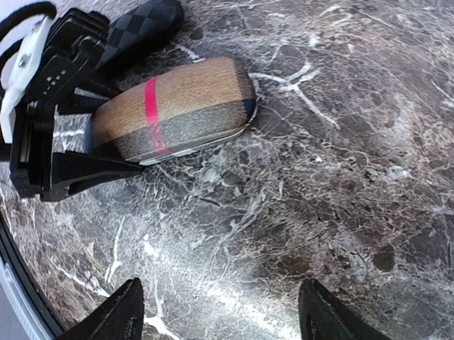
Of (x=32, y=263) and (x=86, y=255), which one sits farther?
(x=32, y=263)

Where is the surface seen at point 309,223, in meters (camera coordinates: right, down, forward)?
(0.056, 0.034, 0.146)

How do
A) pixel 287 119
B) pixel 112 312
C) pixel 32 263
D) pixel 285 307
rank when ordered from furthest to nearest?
pixel 32 263 > pixel 287 119 > pixel 285 307 > pixel 112 312

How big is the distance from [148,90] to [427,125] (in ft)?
0.663

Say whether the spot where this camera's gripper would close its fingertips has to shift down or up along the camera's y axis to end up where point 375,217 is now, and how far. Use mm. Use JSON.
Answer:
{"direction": "up", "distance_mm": 23}

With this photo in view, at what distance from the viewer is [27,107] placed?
0.126m

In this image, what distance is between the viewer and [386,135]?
0.135 metres

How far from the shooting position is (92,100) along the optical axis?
199 millimetres

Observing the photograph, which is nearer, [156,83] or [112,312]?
[112,312]

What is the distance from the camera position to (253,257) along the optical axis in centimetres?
15.5

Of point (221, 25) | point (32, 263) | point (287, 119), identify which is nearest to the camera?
point (287, 119)

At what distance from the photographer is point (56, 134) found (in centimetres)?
28.8

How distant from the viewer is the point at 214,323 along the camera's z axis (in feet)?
0.507

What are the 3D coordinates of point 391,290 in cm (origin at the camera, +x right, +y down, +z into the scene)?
(10.8, 7.6, 11.4)

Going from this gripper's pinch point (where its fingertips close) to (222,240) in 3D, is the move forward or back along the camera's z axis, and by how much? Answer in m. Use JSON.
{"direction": "forward", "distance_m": 0.072}

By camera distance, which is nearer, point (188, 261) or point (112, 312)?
point (112, 312)

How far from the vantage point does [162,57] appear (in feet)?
0.751

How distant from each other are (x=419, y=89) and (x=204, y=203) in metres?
0.183

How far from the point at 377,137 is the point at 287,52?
96mm

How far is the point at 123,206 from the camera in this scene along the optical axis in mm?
208

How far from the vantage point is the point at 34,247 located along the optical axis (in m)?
0.268

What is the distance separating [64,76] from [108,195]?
0.148 meters

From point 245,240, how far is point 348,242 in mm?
69

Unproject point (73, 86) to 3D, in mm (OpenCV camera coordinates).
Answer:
(-72, -41, 100)

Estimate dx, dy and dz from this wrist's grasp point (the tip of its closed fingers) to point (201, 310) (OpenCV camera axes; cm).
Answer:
(-1.5, 5.2, 6.7)

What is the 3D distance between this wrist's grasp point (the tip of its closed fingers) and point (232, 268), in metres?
0.068

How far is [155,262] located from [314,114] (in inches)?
6.53
